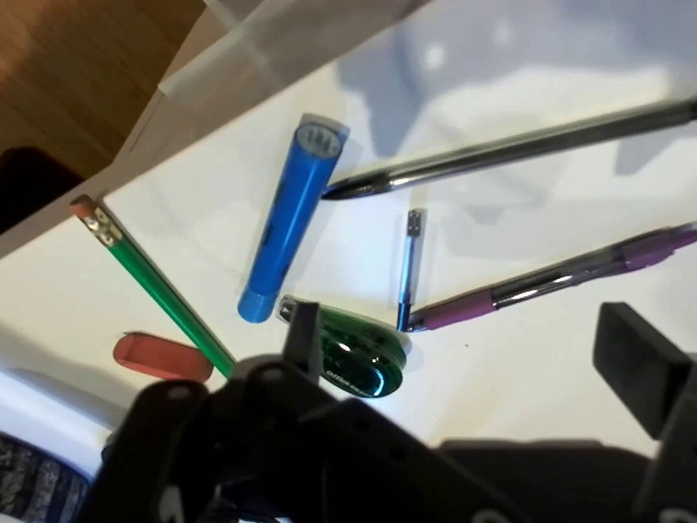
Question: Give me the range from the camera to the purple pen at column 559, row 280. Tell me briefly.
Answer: Looks like 9.2 inches.

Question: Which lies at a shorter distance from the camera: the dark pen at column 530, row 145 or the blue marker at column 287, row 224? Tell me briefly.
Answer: the dark pen

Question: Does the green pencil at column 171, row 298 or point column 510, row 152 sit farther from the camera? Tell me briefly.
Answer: The green pencil at column 171, row 298 is farther.

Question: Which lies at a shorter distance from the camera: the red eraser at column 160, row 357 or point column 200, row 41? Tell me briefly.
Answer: Looks like the red eraser at column 160, row 357.

